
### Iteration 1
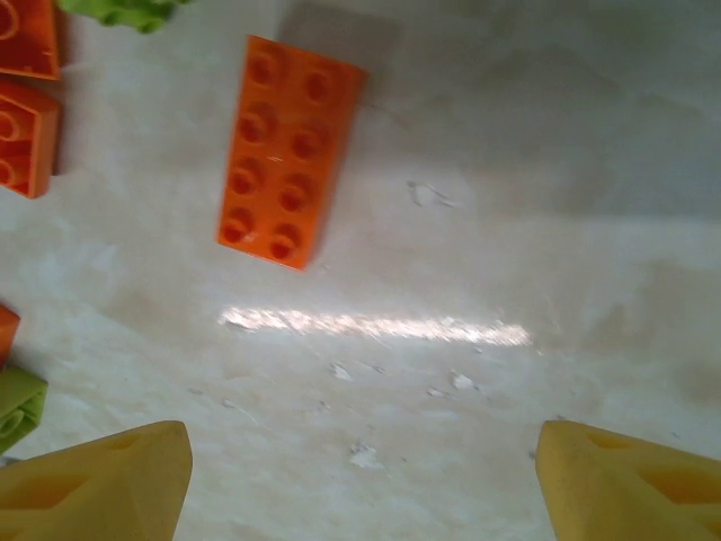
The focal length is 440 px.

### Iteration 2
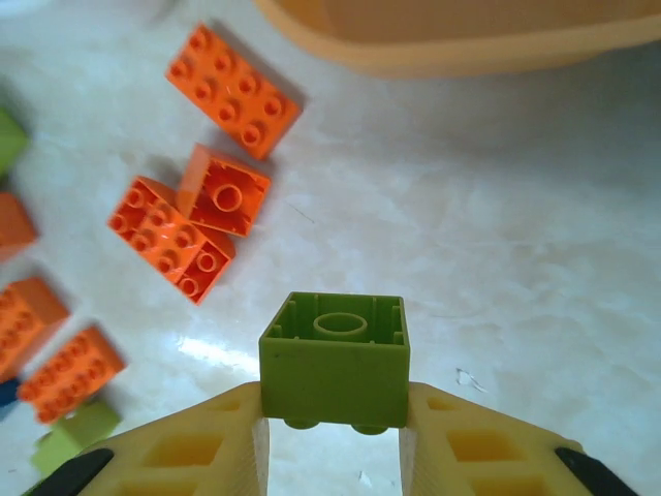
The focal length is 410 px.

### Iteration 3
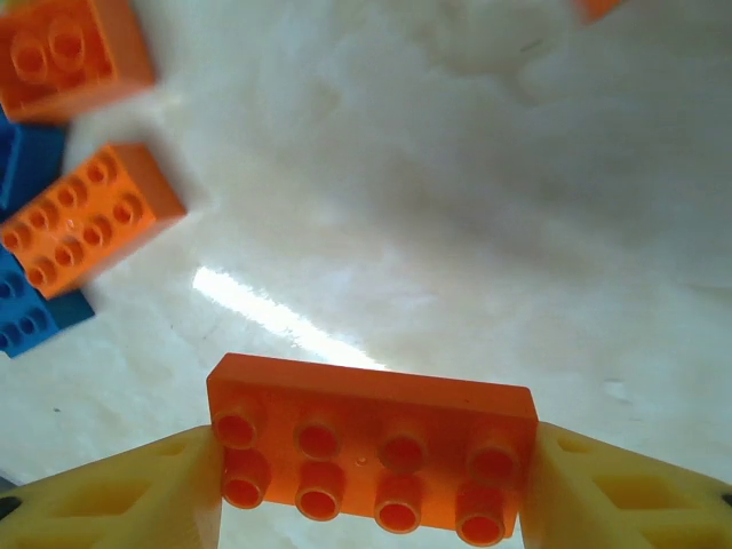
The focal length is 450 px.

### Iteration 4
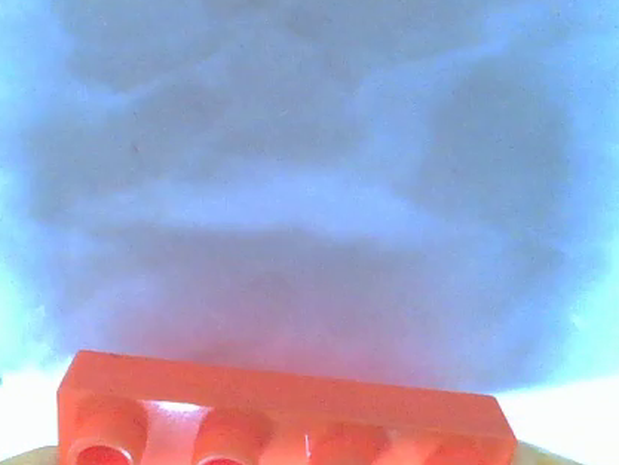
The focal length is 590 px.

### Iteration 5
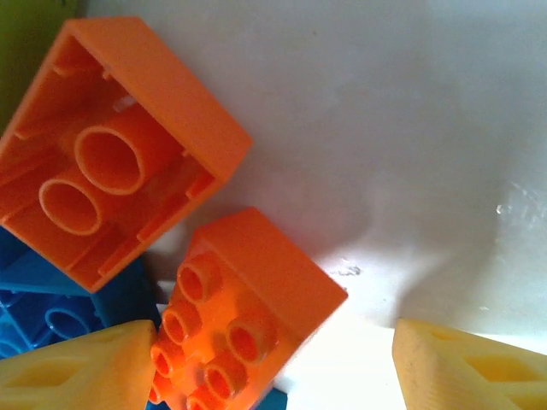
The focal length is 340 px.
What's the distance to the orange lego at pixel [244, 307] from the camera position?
About 7.1 centimeters
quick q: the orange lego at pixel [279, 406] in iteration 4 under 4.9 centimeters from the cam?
No
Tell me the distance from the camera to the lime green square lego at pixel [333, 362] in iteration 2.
About 8.3 centimeters
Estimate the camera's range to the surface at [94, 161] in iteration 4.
About 8.7 centimeters
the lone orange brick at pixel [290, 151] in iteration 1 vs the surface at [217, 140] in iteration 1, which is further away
The surface at [217, 140] in iteration 1
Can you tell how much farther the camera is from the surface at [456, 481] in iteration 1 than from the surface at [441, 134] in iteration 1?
About 4.8 centimeters
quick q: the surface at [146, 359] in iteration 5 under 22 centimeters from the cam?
Yes
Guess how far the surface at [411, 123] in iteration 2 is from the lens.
About 18.7 centimeters
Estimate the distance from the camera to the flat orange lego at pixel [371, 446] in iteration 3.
About 8.5 centimeters
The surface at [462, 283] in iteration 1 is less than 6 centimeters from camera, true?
No
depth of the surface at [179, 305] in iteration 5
About 7.6 centimeters
